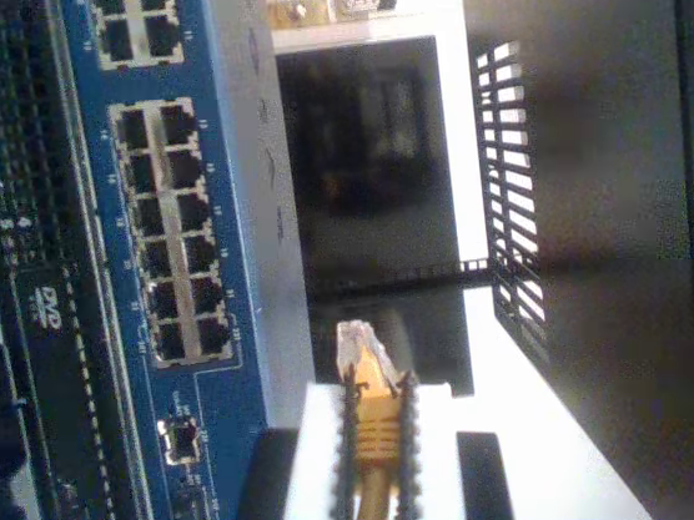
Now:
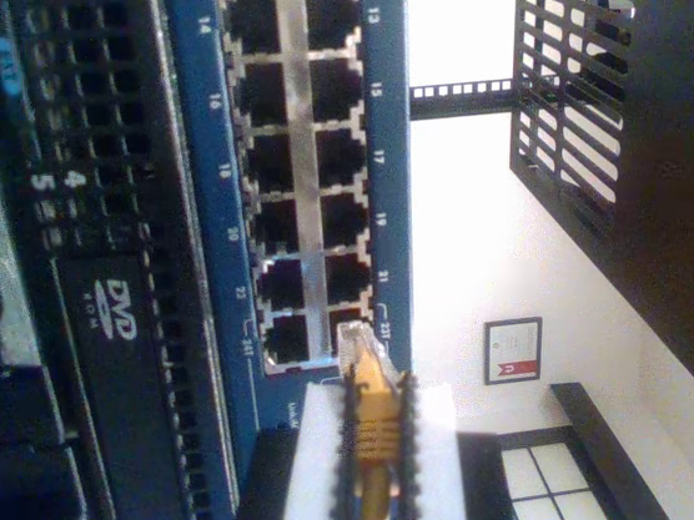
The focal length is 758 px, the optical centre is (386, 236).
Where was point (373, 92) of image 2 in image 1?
[209, 169]
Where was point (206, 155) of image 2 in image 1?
[107, 211]
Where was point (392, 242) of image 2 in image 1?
[233, 268]
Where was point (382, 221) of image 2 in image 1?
[225, 254]
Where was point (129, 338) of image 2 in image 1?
[56, 327]
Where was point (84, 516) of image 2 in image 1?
[27, 464]
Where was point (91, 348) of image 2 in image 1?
[33, 336]
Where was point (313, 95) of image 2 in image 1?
[171, 172]
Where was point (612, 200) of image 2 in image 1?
[543, 318]
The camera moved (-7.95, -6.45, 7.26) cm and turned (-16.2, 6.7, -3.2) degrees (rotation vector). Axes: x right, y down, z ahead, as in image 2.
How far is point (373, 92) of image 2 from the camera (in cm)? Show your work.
Match in image 1: (209, 169)
Lens distortion: small
Without the rotation = (209, 169) rotated by (16.2, -6.7, 3.2) degrees = (106, -80)
Disparity in x = 106 - 373 = -267 px
Pixels from centre = 106 - 386 = -280 px
Depth = (focal length * move right - pixels from centre * move ahead) / disparity = (758 * (-7.95) - (-280) * 7.26) / (-267) = (-6026.1 - (-2032.8)) / (-267) = -3993.3 / (-267) = 15.0 cm
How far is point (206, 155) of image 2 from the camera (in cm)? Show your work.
Match in image 1: (107, 211)
Lens distortion: small
Without the rotation = (107, 211) rotated by (16.2, -6.7, 3.2) degrees = (-10, -40)
Disparity in x = -10 - 206 = -216 px
Pixels from centre = -10 - 386 = -396 px
Depth = (focal length * move right - pixels from centre * move ahead) / disparity = (758 * (-7.95) - (-396) * 7.26) / (-216) = (-6026.1 - (-2874.96)) / (-216) = -3151.14 / (-216) = 14.6 cm
